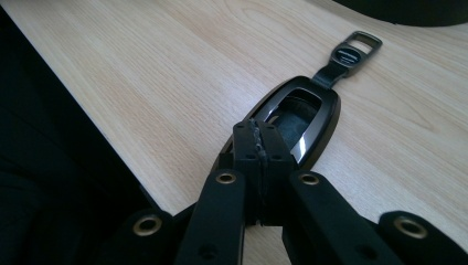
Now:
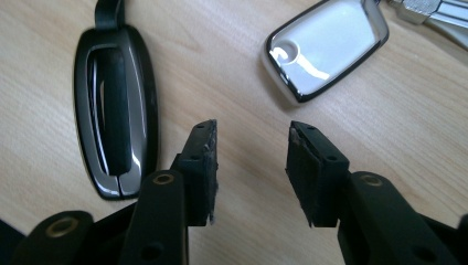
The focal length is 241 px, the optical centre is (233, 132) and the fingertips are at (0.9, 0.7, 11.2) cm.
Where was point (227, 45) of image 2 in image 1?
[465, 132]
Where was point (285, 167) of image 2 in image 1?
out of view
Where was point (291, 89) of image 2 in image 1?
out of view
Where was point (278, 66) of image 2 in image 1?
out of view
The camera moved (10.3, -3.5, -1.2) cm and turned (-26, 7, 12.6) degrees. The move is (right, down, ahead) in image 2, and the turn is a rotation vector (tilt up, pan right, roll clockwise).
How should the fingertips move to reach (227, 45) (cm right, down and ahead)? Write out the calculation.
In image 1: (465, 132)
Lens distortion: small
Without the rotation = (465, 132) rotated by (26, -7, -12.6) degrees = (426, -31)
Shift in x = 426 − 227 = 199 px
Pixels from centre = 426 − 233 = 193 px
Depth = (focal length × move right − pixels from centre × move ahead) / shift = (241 × 10.3 − 193 × (-1.2)) / 199 = (2482.3 − (-231.6)) / 199 = 2713.9 / 199 = 13.6 cm
Right of the camera = (x − centre x) × depth / focal length = (227 − 233) × 13.6 / 241 = -0.3 cm
Down from the camera = (y − centre y) × depth / focal length = (45 − 132) × 13.6 / 241 = -4.9 cm
From the fingertips = (right, down, depth) − fingertips = (-0.3, -4.9, 13.6) − (0.9, 0.7, 11.2) = (-1.2, -5.6, 2.4) cm
Between the fingers? no
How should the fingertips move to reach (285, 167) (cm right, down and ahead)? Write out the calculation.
In image 1: out of view, so can't triangulate
Depth ≈ 13.1 cm
Right of the camera = (x − centre x) × depth / focal length = (285 − 233) × 13.1 / 241 = 2.8 cm
Down from the camera = (y − centre y) × depth / focal length = (167 − 132) × 13.1 / 241 = 1.9 cm
From the fingertips = (right, down, depth) − fingertips = (2.8, 1.9, 13.1) − (0.9, 0.7, 11.2) = (1.9, 1.2, 1.9) cm
Between the fingers? maybe
